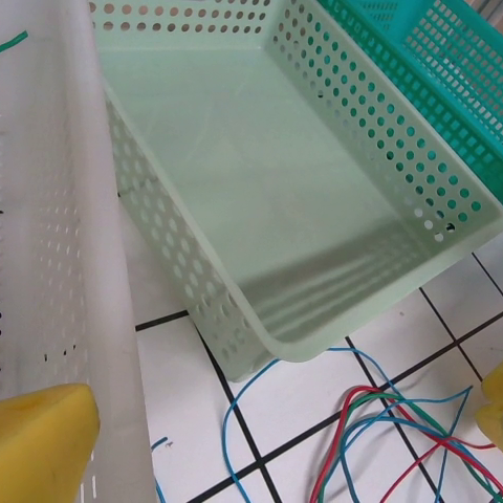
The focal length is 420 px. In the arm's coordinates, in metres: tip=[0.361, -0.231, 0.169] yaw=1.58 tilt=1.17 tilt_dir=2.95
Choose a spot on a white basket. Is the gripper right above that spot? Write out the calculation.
White basket: at (46, 301)
Where the gripper would land: (168, 497)
Offset right in the picture ≈ -0.078 m
Offset up in the picture ≈ 0.071 m
Picture right, in the arm's axes = (cos(yaw), sin(yaw)) = (cos(1.58), sin(1.58)) = (-0.009, 1.000)
Picture up, in the arm's axes = (-sin(yaw), cos(yaw)) = (-1.000, -0.009)
Move = offset right × picture right + offset up × picture up = -0.078 × (-0.009, 1.000) + 0.071 × (-1.000, -0.009) = (-0.070, -0.079) m
Goal = tip + move = (0.361, -0.231) + (-0.070, -0.079) = (0.291, -0.310) m
Distance to move = √((-0.070)² + (-0.079)²) = 0.106 m
Lined up (within 0.02 m)? 0.106 ≥ 0.02, so no
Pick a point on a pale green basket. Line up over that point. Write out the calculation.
Pale green basket: at (294, 196)
Where the gripper would land: (168, 497)
Offset right in the picture ≈ 0.065 m
Offset up in the picture ≈ 0.231 m
Picture right, in the arm's axes = (cos(yaw), sin(yaw)) = (cos(1.58), sin(1.58)) = (-0.009, 1.000)
Picture up, in the arm's axes = (-sin(yaw), cos(yaw)) = (-1.000, -0.009)
Move = offset right × picture right + offset up × picture up = 0.065 × (-0.009, 1.000) + 0.231 × (-1.000, -0.009) = (-0.232, 0.063) m
Goal = tip + move = (0.361, -0.231) + (-0.232, 0.063) = (0.129, -0.168) m
Distance to move = √((-0.232)² + 0.063²) = 0.240 m
Already lined up (within 0.02 m)? 0.240 ≥ 0.02, so no
